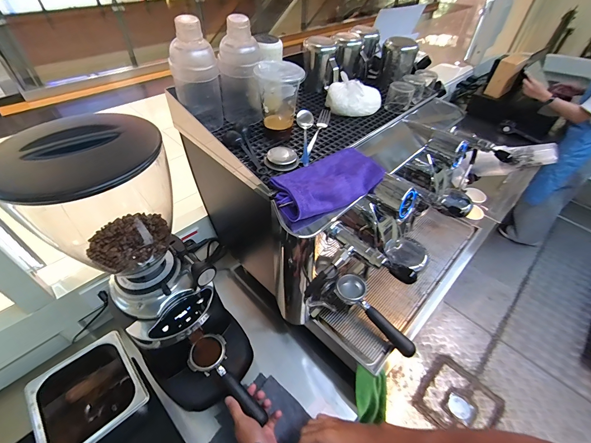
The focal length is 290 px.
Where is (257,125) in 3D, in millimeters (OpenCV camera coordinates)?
(-86, -216, 643)

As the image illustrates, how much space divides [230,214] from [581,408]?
1817 millimetres

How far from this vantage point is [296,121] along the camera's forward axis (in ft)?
2.162

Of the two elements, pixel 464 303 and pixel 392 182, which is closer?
pixel 392 182

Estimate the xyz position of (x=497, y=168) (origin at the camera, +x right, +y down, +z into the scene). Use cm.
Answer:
(64.9, -17.1, 91.8)

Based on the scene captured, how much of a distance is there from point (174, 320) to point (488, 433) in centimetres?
52.6

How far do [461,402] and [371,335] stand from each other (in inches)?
43.14

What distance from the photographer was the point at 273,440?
1.798 ft

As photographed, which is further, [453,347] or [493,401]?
[453,347]

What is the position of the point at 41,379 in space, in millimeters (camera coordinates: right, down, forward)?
(-473, 294, 533)

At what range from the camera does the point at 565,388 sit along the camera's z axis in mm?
1391

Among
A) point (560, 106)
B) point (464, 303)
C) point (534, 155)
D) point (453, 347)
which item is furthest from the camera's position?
point (464, 303)

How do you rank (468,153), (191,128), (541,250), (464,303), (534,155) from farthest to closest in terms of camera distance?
(541,250) → (464,303) → (468,153) → (534,155) → (191,128)

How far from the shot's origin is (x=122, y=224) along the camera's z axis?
0.504 metres

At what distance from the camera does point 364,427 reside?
1.648 feet

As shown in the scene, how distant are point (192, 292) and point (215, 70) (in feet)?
1.407

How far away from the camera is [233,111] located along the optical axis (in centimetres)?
64.6

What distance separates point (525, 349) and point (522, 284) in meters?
0.439

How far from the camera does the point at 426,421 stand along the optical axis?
1323mm

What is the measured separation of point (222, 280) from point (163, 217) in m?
0.525

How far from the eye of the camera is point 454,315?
166.0cm

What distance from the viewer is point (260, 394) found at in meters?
0.595
